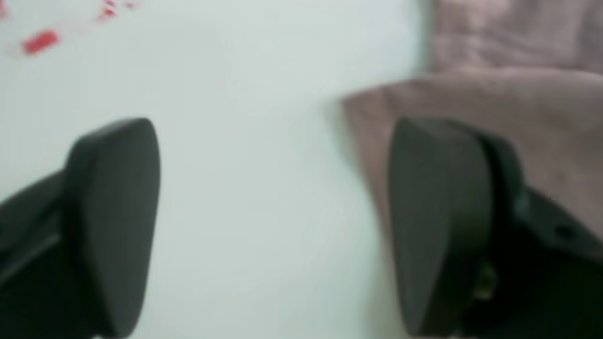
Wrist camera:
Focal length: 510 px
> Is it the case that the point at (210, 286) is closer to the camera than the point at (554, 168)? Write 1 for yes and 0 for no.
0
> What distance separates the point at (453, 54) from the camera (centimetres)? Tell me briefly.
The depth is 21 centimeters.
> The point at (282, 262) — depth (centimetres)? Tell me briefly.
The camera is 25 centimeters from the point at (282, 262).
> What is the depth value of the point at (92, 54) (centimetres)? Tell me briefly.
Looks like 25 centimeters.
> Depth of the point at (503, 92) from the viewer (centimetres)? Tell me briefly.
Looks like 21 centimeters.
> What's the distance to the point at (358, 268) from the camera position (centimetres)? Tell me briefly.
24 centimeters or so.
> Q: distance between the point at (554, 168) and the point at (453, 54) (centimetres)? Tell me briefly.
Estimated: 6 centimeters.
